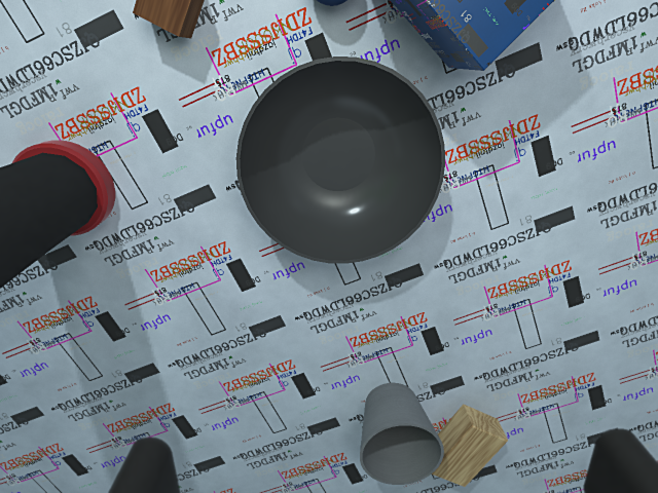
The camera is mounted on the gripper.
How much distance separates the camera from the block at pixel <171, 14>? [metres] Depth: 0.339 metres.
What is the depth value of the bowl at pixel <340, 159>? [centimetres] Close to 41.9 centimetres.
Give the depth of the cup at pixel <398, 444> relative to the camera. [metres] 0.528 metres or so.
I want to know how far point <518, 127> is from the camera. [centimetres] The depth is 41.4 centimetres.
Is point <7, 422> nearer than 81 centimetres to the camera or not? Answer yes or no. Yes
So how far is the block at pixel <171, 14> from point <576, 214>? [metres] Looks like 0.417 metres.
